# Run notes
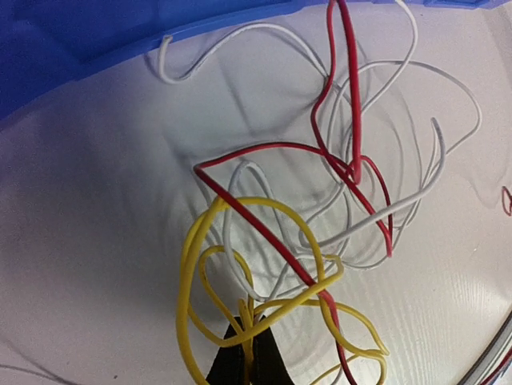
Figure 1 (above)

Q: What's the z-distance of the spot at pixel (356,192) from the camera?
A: The depth is 0.11m.
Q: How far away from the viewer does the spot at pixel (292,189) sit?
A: I'd say 0.10m.
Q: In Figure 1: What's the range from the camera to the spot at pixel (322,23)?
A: Approximately 0.10m.
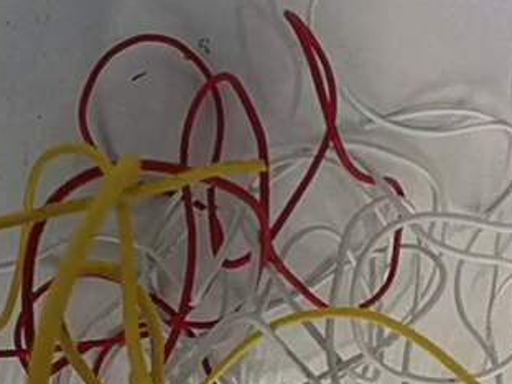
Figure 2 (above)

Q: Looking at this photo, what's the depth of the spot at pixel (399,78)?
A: Close to 0.16m.
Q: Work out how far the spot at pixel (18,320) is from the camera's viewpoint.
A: Close to 0.14m.
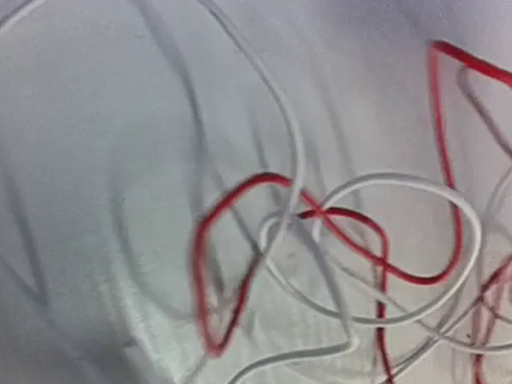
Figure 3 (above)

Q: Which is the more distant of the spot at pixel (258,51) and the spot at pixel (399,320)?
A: Looks like the spot at pixel (399,320).
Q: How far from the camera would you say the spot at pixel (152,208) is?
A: About 0.10m.
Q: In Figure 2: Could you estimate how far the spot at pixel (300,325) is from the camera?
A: Roughly 0.16m from the viewpoint.
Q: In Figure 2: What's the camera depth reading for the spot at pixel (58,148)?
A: Roughly 0.14m from the viewpoint.
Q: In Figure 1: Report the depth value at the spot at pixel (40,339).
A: Roughly 0.08m.
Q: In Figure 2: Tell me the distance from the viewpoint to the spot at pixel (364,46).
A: Roughly 0.16m.
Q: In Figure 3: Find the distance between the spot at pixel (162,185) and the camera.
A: 0.10m.
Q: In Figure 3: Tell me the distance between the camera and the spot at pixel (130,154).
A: The depth is 0.10m.
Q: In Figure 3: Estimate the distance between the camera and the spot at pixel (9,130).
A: Depth: 0.09m.
